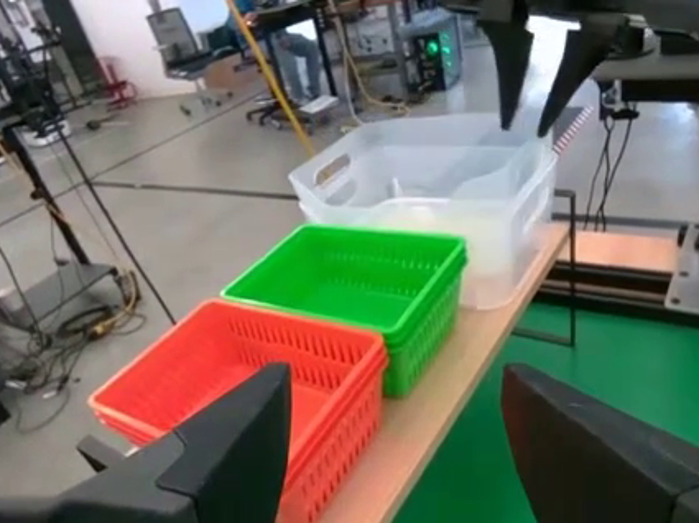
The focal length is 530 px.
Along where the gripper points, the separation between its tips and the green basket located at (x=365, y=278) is 0.31 m.
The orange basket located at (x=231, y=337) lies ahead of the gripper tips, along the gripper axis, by 0.26 m.
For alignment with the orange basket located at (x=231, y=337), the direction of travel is left.
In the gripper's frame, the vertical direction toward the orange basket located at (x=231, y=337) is down.
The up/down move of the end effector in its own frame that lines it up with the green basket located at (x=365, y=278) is 0.07 m down.
